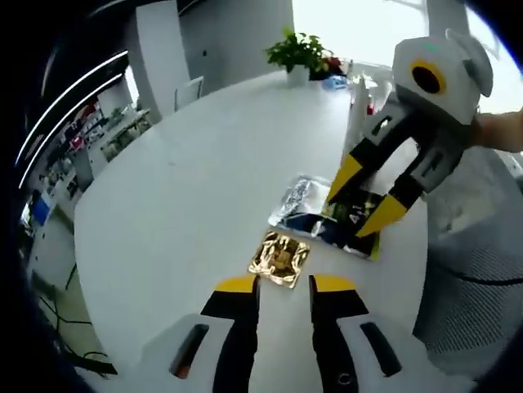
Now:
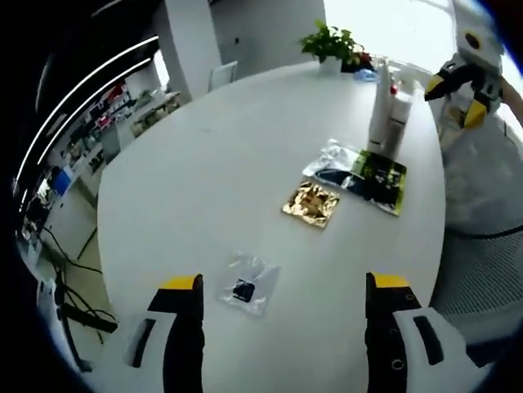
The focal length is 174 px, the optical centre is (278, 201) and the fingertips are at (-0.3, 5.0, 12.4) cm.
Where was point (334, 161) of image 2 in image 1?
[303, 202]
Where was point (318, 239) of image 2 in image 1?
[288, 302]
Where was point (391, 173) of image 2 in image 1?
[367, 207]
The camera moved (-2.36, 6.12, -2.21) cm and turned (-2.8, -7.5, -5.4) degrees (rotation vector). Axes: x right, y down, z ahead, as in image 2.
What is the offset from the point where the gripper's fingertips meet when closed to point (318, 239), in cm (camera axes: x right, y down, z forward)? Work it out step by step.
Match in image 1: (288, 302)
Lens distortion: too large to triangulate
Depth ≈ 20.1 cm
Right of the camera ≈ 4.8 cm
Down from the camera ≈ 4.5 cm
From the fingertips = (right, down, depth) - fingertips = (4.8, 4.5, 20.1) - (-0.3, 5.0, 12.4) = (5.1, -0.5, 7.7) cm
Would closing now pinch that exact spot? no
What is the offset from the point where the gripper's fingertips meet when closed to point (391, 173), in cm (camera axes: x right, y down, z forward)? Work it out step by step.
Match in image 1: (367, 207)
Lens distortion: too large to triangulate
Depth ≈ 24.5 cm
Right of the camera ≈ 19.0 cm
Down from the camera ≈ -4.8 cm
From the fingertips = (right, down, depth) - fingertips = (19.0, -4.8, 24.5) - (-0.3, 5.0, 12.4) = (19.3, -9.8, 12.1) cm
Would closing now pinch that exact spot? no
